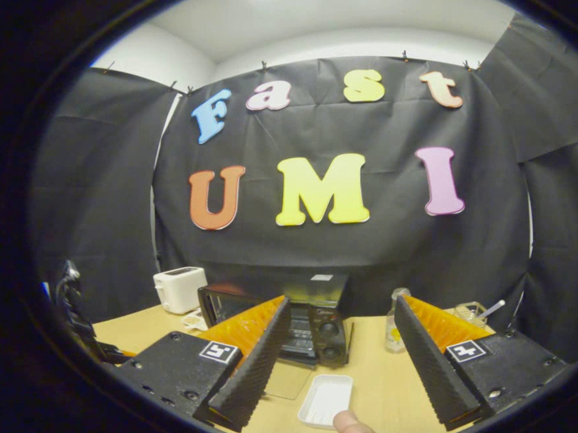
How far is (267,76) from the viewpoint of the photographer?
0.93 meters

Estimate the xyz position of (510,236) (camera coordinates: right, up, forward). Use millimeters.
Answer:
(846, -93, 463)

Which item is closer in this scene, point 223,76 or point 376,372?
point 376,372

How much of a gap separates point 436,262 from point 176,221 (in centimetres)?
110.4

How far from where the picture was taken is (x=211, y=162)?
36.30 inches

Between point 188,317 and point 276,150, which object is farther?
point 276,150

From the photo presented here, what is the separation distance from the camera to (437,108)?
0.62 meters

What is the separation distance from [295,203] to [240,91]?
2.618ft

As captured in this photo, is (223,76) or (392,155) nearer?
(392,155)

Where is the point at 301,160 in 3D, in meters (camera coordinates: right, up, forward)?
(0.044, 0.255, 0.813)

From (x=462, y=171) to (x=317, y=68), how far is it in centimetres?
91.6

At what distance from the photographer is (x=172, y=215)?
0.89m

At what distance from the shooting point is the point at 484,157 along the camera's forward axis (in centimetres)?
53.7

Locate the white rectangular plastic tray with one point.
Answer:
[325,400]

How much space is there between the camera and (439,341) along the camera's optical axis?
63 mm

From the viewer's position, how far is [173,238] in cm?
88.0

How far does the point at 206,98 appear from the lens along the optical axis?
0.95 metres

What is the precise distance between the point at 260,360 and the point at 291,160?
2.691 feet
